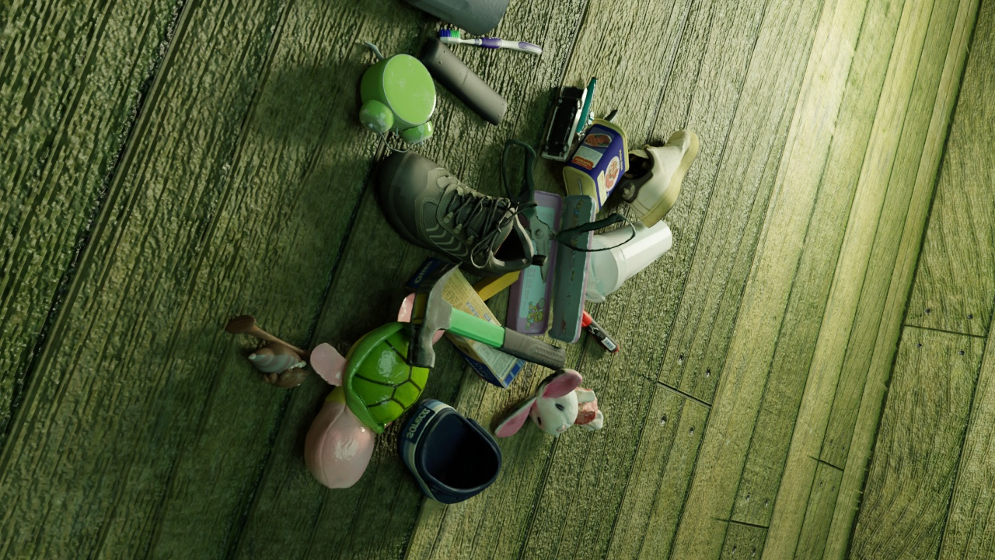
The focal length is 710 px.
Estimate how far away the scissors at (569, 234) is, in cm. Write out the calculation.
Opposite edges: (505, 143), (546, 262)
Physical size across the view ≈ 17.3 cm
Apparent size = √((546 - 505)² + (262 - 143)²) = 126 px
Distance from the camera = focal length × physical size / apparent size = 710 × 17.3 / 126 = 97.5 cm
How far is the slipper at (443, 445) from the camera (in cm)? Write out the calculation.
Opposite edges: (417, 403), (476, 495)
Physical size across the view ≈ 13.7 cm
Apparent size = √((476 - 417)² + (495 - 403)²) = 109 px
Distance from the camera = focal length × physical size / apparent size = 710 × 13.7 / 109 = 89.2 cm
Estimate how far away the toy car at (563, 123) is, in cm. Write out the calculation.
Opposite edges: (575, 87), (553, 160)
Physical size across the view ≈ 11.2 cm
Apparent size = √((575 - 553)² + (160 - 87)²) = 76 px
Distance from the camera = focal length × physical size / apparent size = 710 × 11.2 / 76 = 104.6 cm
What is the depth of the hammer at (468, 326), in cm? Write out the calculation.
Opposite edges: (408, 349), (565, 353)
Physical size across the view ≈ 19.9 cm
Apparent size = √((565 - 408)² + (353 - 349)²) = 157 px
Distance from the camera = focal length × physical size / apparent size = 710 × 19.9 / 157 = 90.0 cm
